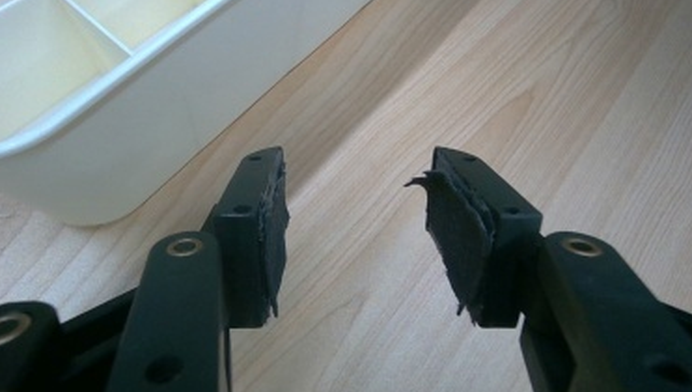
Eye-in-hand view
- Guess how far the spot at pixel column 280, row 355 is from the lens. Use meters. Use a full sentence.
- In this image, the depth of the spot at pixel column 280, row 355 is roughly 0.151 meters.
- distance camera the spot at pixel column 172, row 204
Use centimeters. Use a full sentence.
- Measured from the camera, the spot at pixel column 172, row 204 is 16.2 centimeters away.
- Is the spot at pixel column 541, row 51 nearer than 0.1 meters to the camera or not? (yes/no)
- No.
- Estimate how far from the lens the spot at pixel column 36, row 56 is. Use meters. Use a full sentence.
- Along the camera's viewing axis, the spot at pixel column 36, row 56 is 0.141 meters out.
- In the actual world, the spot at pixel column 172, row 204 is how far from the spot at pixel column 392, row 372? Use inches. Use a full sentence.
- The distance of the spot at pixel column 172, row 204 from the spot at pixel column 392, row 372 is about 4.3 inches.
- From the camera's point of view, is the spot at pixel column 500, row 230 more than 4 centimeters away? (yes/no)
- Yes.
